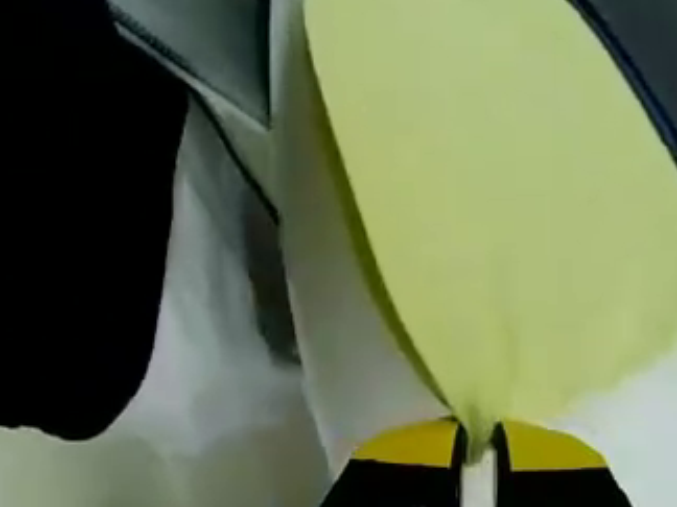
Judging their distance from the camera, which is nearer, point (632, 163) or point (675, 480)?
point (675, 480)

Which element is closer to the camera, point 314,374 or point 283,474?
point 314,374

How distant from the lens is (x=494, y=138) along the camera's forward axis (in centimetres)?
23.8

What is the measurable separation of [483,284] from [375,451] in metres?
0.142

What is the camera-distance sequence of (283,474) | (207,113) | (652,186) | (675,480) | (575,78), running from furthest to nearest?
(283,474) > (207,113) > (575,78) > (652,186) > (675,480)

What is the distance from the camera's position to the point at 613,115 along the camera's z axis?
232 millimetres

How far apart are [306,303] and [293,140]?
0.108 meters

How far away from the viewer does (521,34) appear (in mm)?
262

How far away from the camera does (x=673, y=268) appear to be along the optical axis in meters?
0.196

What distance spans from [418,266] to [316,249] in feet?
0.208

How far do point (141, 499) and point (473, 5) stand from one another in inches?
16.09

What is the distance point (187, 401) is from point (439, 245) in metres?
0.181

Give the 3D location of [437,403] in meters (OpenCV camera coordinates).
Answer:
(0.047, 0.078, 0.214)

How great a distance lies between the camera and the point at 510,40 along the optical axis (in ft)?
0.854

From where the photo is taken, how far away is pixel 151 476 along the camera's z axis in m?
0.243

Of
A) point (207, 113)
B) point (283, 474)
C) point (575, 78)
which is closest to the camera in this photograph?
point (575, 78)

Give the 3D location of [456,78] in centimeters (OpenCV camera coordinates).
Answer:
(7.0, -11.0, 25.4)

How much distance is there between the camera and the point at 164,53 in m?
0.236

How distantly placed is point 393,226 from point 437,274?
0.035 meters

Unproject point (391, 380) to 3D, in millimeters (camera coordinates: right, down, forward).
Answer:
(25, 66, 223)

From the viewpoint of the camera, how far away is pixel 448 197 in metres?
0.231

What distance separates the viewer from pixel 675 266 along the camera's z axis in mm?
196

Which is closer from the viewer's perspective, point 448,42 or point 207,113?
point 448,42
